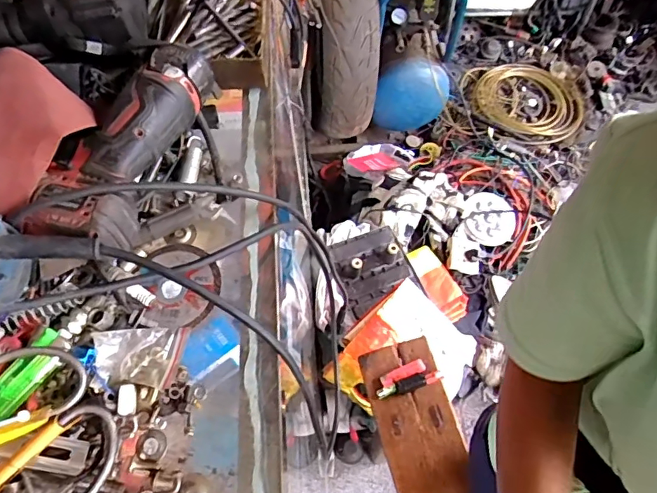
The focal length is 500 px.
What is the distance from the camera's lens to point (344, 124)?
141.5 centimetres

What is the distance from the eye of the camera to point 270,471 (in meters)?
0.33

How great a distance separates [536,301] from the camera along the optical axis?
0.970 feet

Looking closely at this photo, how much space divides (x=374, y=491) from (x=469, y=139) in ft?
3.61

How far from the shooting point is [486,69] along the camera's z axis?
5.854 feet

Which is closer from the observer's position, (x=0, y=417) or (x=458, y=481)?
(x=0, y=417)

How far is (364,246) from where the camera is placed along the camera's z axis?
1231 millimetres

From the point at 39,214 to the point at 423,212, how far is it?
107.8 cm

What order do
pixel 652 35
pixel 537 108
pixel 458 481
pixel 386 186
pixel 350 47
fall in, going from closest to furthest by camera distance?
pixel 458 481
pixel 350 47
pixel 386 186
pixel 537 108
pixel 652 35

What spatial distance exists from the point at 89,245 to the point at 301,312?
0.83 meters

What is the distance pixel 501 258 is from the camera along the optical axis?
1393 mm

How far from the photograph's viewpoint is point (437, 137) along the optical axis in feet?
5.56

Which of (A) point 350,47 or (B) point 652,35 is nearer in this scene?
(A) point 350,47

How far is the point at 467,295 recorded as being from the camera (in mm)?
1290

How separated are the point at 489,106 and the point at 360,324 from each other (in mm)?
1027

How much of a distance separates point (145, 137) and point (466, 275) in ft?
3.47

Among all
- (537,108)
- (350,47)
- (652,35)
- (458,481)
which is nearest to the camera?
(458,481)

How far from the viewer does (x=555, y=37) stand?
179.7 cm

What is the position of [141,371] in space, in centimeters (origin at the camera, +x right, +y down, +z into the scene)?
(-13.3, 8.8, 35.2)

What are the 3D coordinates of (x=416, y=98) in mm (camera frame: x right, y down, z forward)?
(279, -467, 1572)

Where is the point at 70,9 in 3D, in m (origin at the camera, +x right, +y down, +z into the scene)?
(-0.218, -0.200, 0.418)

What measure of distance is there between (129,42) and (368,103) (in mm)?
998

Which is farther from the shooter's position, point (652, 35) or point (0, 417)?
point (652, 35)
